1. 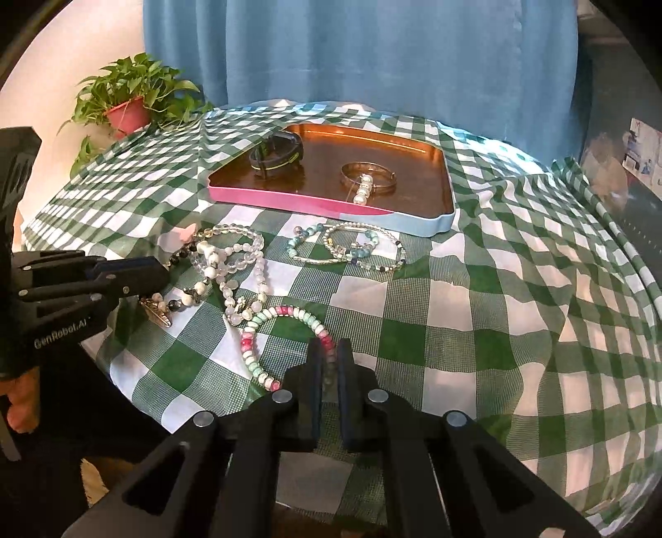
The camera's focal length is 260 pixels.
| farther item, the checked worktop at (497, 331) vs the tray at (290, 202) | tray |
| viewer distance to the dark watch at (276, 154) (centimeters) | 27.5 |
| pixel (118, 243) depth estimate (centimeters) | 18.7 |
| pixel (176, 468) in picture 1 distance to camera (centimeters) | 4.4 |
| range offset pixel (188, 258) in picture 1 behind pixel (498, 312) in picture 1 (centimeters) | 3.7 |
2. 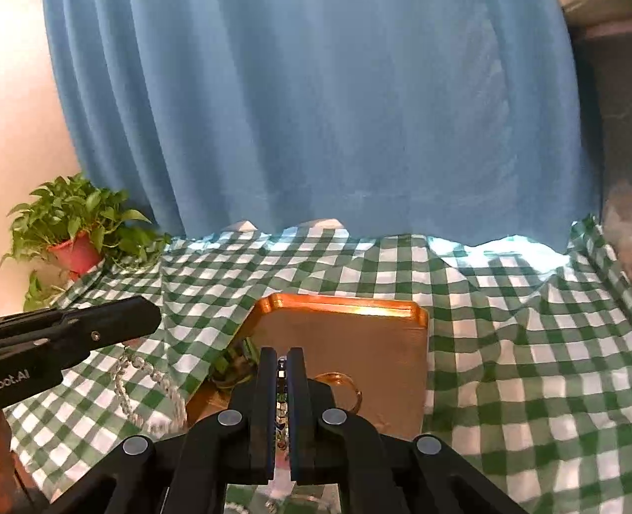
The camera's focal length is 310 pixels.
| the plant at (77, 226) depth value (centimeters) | 50.4 |
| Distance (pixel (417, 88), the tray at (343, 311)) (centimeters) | 36.0 |
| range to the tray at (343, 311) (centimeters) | 43.1 |
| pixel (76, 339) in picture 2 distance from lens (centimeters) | 10.0 |
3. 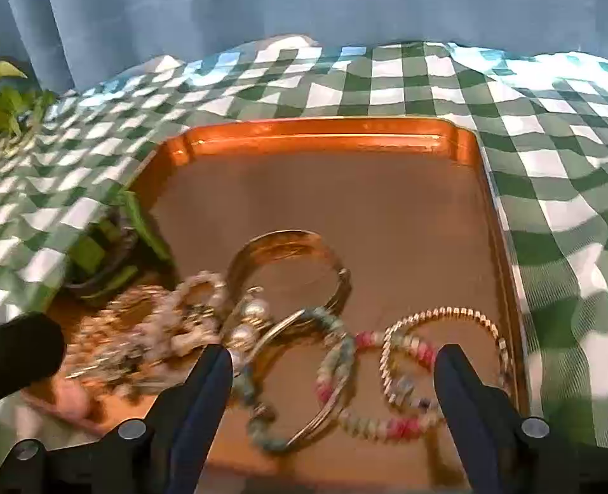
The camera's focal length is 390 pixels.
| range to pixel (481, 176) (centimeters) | 22.4 |
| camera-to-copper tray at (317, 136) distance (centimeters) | 29.7 |
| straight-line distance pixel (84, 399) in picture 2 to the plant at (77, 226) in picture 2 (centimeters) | 37.9 |
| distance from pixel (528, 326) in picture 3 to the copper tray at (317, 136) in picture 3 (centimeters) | 21.0 |
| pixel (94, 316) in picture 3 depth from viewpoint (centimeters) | 20.2 |
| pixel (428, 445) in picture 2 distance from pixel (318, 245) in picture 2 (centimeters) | 56.9 |
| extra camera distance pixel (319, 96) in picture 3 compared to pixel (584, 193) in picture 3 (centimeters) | 15.4 |
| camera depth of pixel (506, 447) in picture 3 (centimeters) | 6.4 |
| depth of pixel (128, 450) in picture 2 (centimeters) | 5.3 |
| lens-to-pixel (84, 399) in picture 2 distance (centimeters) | 31.2 |
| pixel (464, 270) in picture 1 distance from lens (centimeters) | 16.0 |
